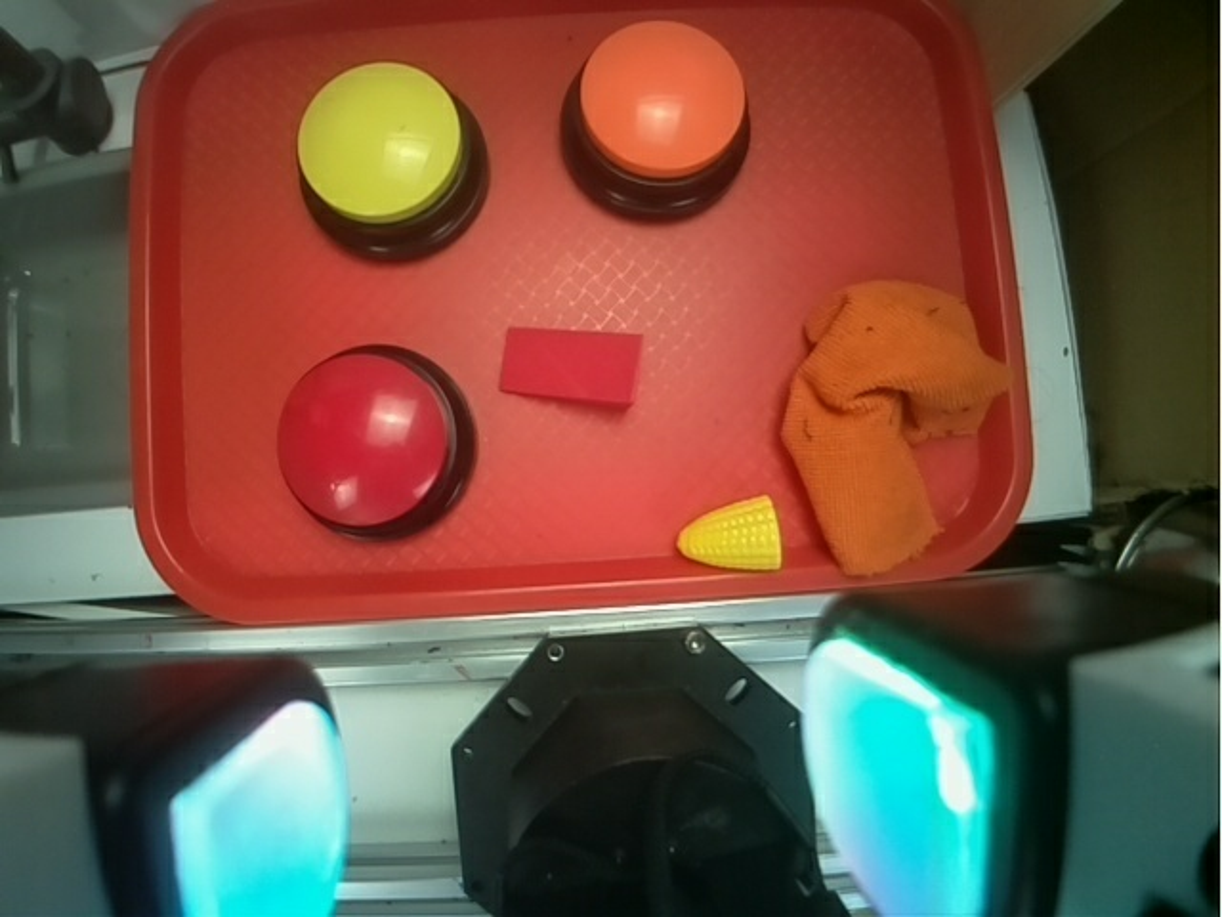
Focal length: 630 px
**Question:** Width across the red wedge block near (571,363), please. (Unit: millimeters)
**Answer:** 32 millimeters.

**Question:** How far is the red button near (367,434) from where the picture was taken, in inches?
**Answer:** 10.2 inches.

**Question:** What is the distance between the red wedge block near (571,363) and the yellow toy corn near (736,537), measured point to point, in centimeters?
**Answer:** 10.7 centimeters.

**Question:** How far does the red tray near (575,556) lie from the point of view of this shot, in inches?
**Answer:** 11.3 inches.

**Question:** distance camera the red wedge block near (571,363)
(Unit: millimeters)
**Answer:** 286 millimeters.

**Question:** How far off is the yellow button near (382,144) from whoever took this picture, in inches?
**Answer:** 10.3 inches.

